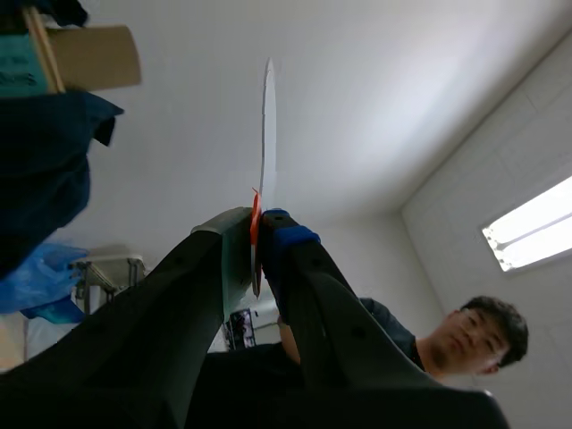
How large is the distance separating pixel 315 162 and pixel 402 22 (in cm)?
78.5

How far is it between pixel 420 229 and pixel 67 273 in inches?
89.38

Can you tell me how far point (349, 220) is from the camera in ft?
8.729

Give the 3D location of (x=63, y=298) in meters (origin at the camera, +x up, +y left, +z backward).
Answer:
(-0.457, 1.214, -1.841)

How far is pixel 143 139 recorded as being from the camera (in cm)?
127.3

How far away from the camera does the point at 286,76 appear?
1196mm

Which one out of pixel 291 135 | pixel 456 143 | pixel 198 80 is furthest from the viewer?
pixel 456 143

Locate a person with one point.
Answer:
(465, 338)

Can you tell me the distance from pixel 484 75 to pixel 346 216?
1.341 m

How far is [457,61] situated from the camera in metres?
1.349

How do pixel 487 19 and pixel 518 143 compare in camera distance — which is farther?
pixel 518 143

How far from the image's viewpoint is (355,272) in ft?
8.584

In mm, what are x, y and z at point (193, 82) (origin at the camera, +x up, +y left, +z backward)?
(413, 312, -1107)

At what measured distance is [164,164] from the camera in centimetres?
144.2

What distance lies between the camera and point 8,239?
468mm

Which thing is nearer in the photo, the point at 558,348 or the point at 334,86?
the point at 334,86

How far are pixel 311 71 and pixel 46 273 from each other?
1.545m

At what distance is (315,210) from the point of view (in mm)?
2343
